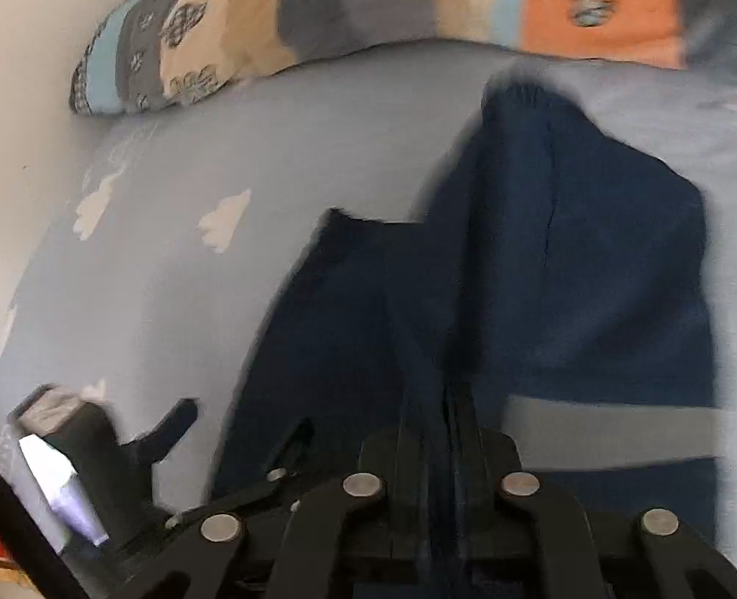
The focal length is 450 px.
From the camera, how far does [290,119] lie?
613 mm

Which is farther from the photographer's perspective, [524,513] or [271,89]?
[271,89]

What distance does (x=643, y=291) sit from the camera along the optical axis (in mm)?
271

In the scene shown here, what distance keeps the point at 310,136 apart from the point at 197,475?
0.434 m

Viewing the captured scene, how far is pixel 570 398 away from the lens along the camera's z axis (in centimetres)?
26.4

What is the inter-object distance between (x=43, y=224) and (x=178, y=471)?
2.447 ft

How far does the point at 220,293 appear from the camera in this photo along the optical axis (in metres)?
0.518

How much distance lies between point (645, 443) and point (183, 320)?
50.2 centimetres

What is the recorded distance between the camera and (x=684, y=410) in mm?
245

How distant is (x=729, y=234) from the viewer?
0.287 meters

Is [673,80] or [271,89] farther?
[271,89]

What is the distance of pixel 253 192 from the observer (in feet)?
1.878

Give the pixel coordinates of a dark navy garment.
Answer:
[569, 270]

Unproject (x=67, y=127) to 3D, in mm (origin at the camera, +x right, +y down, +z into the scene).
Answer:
(-714, -378, 828)

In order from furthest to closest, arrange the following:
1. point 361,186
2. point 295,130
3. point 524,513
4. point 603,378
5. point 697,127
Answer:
1. point 295,130
2. point 361,186
3. point 697,127
4. point 603,378
5. point 524,513

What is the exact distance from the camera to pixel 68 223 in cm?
85.8

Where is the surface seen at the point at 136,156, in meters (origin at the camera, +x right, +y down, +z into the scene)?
(-0.495, -0.287, 0.831)

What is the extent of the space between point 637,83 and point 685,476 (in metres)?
0.395
